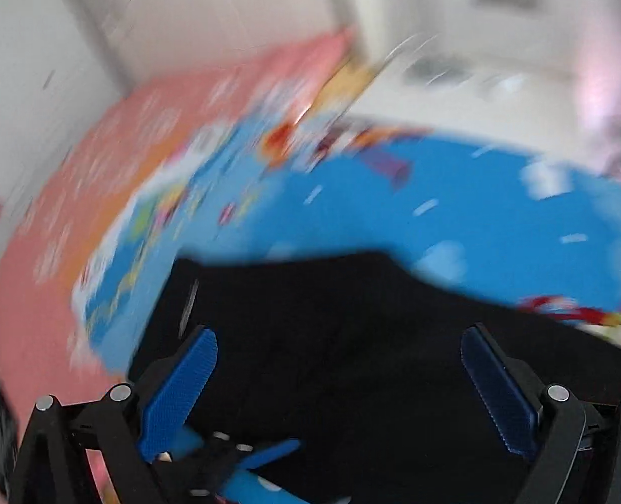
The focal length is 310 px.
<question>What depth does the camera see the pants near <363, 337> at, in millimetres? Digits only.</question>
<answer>294</answer>
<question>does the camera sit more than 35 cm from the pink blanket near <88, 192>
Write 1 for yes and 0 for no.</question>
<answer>1</answer>
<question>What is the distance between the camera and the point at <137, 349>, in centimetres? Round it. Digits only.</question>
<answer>39</answer>
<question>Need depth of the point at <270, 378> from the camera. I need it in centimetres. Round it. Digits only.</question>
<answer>32</answer>
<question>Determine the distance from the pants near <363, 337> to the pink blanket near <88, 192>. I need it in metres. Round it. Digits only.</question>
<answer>1.04</answer>
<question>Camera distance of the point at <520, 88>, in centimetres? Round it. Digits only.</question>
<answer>48</answer>
